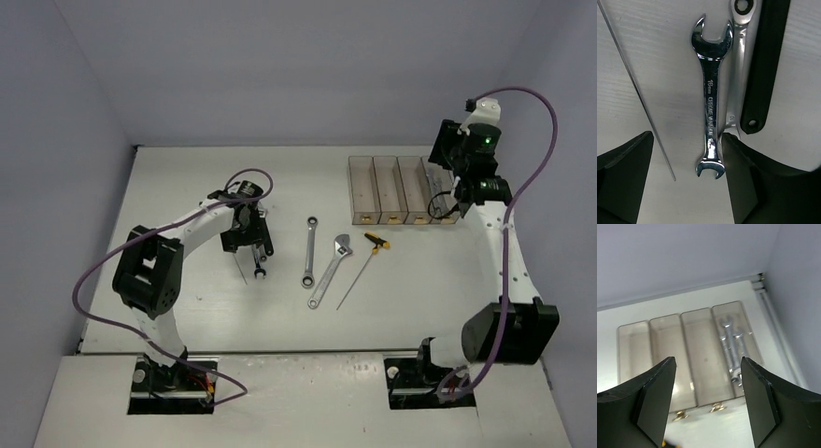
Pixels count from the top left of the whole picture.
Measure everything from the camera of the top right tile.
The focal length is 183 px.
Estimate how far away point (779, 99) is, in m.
0.168
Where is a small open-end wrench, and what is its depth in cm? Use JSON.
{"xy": [709, 98], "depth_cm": 16.4}
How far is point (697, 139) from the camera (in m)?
0.190
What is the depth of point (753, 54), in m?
0.144
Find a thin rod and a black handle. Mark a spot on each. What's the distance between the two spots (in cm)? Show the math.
Thin rod: at (635, 89), depth: about 16.1 cm
Black handle: at (763, 70), depth: about 14.6 cm
Gap in the image plane: about 10.8 cm
Depth gap = 16.1 - 14.6 = 1.5 cm
Distance = sqrt(gap in the image plane^2 + depth gap^2) = sqrt(10.8^2 + 1.5^2) = 10.9 cm
